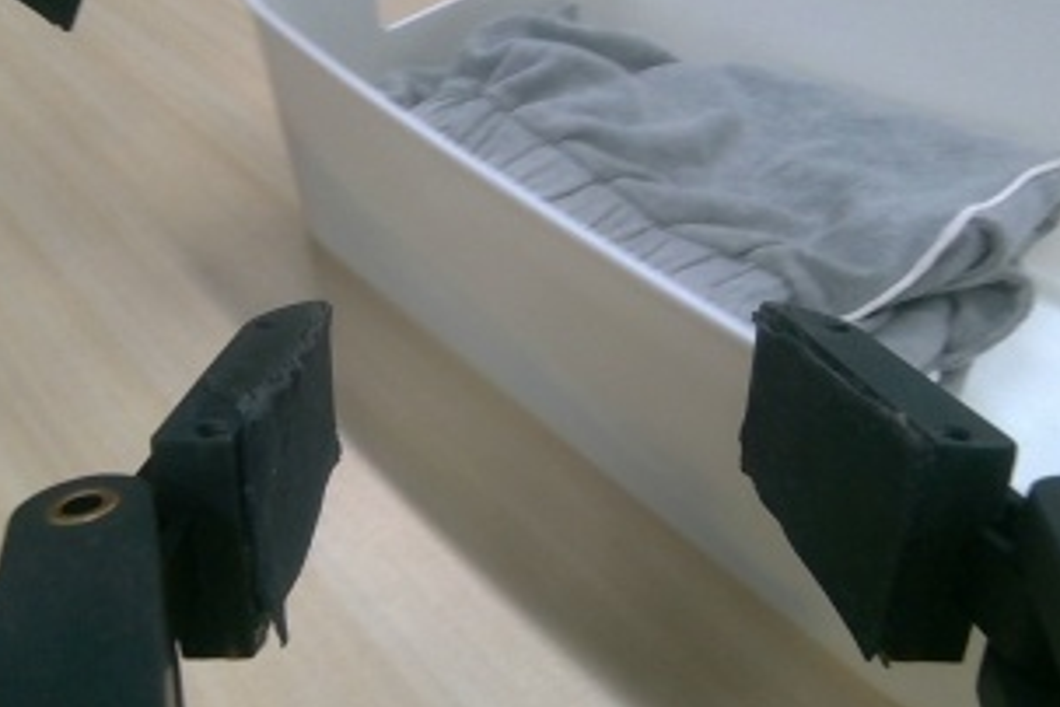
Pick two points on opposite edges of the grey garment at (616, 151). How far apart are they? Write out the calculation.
Physical size ≈ 19.9 cm
Endpoints: (383, 84), (1015, 267)
Apparent size = sqrt((1015 - 383)^2 + (267 - 84)^2) = 658 px
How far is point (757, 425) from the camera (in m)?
0.096
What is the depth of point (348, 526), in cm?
20.6
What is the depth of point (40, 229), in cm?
28.0
